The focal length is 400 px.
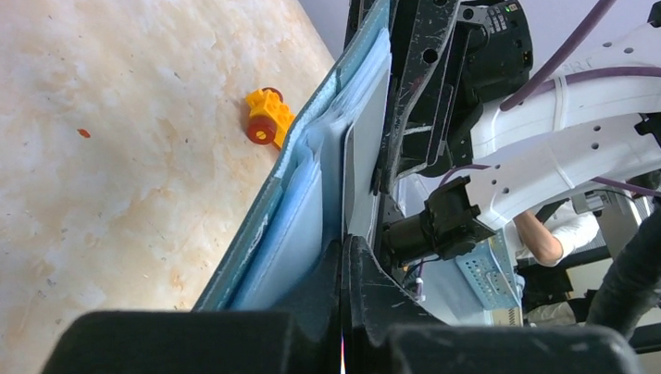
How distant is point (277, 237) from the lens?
0.10 meters

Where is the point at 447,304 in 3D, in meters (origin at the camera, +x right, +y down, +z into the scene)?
(0.221, 0.220, 0.738)

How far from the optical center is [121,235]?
24.3cm

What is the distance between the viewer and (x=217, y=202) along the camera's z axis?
324 mm

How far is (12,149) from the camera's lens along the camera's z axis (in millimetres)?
210

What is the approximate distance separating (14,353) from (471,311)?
85.3cm

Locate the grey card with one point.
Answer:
(364, 156)

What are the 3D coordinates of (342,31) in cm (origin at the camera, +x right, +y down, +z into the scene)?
(2.3, -27.6, 71.1)

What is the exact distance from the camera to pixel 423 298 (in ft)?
2.04

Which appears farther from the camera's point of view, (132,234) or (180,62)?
(180,62)

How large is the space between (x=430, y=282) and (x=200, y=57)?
52.5cm

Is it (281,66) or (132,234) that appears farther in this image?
(281,66)

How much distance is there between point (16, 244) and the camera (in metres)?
0.20

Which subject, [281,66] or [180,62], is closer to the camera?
[180,62]

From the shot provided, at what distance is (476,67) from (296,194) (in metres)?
0.24

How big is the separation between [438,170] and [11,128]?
305mm

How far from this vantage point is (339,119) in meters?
0.12

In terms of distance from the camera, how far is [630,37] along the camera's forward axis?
13.10 inches
